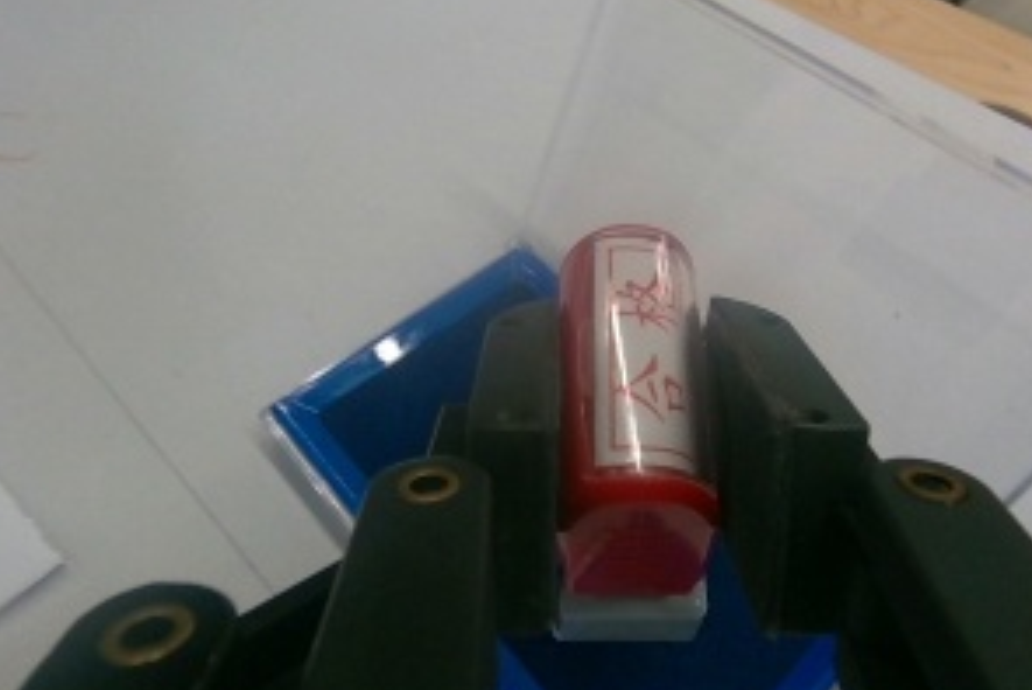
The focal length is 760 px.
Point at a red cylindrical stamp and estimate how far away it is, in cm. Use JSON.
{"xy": [634, 467], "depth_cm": 8.6}
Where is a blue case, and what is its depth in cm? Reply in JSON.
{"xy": [732, 684], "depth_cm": 15.3}
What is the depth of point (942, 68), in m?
0.342
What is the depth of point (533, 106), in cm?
28.7
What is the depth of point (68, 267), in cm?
23.3
